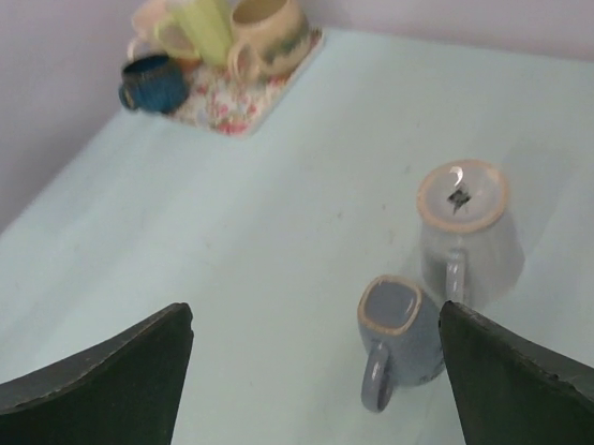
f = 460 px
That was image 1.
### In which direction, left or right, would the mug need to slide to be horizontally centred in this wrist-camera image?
Left.

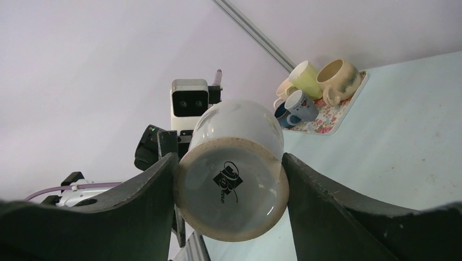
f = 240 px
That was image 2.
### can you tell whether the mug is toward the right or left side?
Right.

